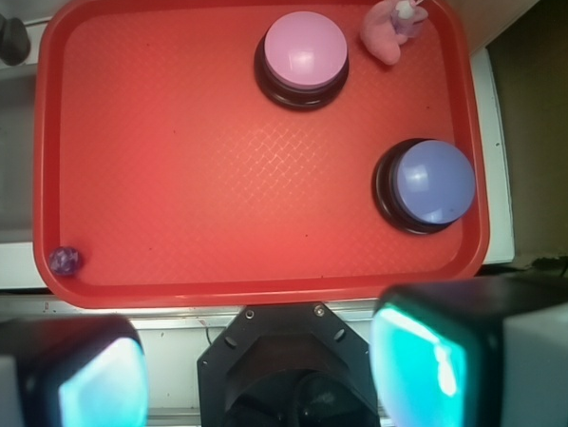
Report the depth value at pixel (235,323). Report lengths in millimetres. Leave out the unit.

268

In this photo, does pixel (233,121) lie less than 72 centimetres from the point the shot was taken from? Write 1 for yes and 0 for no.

1

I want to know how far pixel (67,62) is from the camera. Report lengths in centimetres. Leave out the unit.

28

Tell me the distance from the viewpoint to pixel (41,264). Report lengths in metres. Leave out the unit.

0.26

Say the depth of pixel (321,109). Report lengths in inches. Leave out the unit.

12

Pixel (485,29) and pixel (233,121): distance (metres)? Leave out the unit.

0.25

